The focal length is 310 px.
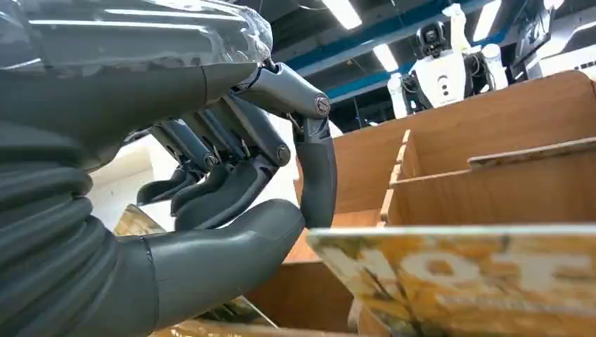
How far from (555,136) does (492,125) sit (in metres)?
0.033

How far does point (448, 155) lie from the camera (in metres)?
0.204

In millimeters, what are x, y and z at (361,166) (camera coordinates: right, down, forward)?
(49, -3, 231)

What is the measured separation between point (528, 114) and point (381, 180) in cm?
9.8

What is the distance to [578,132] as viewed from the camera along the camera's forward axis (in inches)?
6.77

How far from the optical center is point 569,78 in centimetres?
16.8

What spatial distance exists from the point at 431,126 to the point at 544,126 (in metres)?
0.061

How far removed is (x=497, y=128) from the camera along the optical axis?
18.8 centimetres

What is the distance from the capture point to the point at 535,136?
7.10 inches

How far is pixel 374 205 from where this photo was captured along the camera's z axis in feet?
0.769

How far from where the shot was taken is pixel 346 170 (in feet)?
0.775

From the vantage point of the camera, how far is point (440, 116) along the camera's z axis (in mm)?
201

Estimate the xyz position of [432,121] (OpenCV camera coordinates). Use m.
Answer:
(0.091, -0.033, 0.204)
